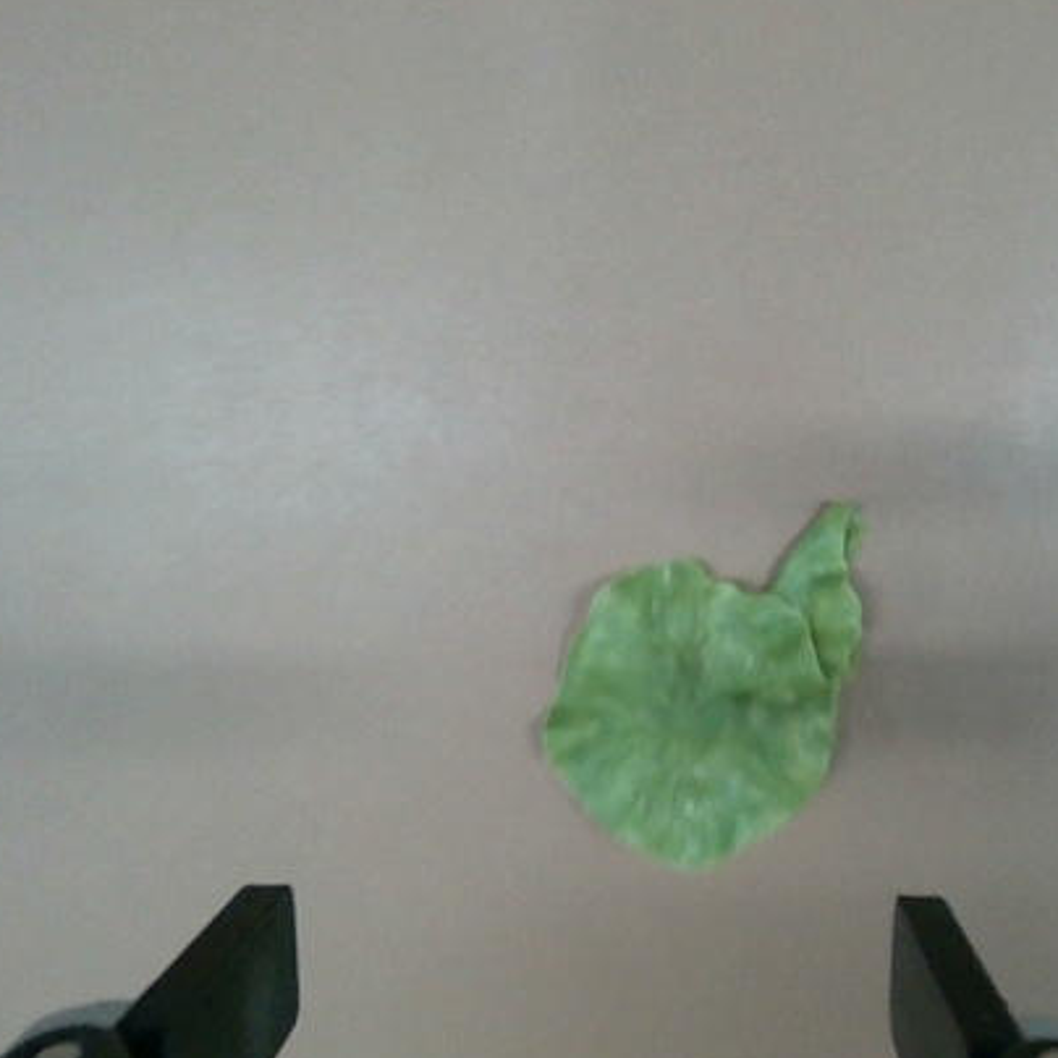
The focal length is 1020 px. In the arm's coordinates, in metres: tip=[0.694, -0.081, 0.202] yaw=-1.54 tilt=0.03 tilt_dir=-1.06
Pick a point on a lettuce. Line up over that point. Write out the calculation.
Lettuce: pixel (700, 716)
Going straight down, the gripper lands at: (619, 675)
Error right in the image ≈ 0.032 m
Error up in the image ≈ -0.017 m
Image right, in the arm's axes = (cos(yaw), sin(yaw)) = (cos(-1.54), sin(-1.54)) = (0.031, -1.000)
Image up, in the arm's axes = (-sin(yaw), cos(yaw)) = (1.000, 0.031)
Move = error right * image right + error up * image up = 0.032 * (0.031, -1.000) + (-0.017) * (1.000, 0.031) = (-0.016, -0.033) m
Target = tip + move = (0.694, -0.081) + (-0.016, -0.033) = (0.678, -0.114) m
Length of the move = sqrt((-0.016)^2 + (-0.033)^2) = 0.037 m
Lined up before the move (within 0.02 m)? 0.037 >= 0.02, so no
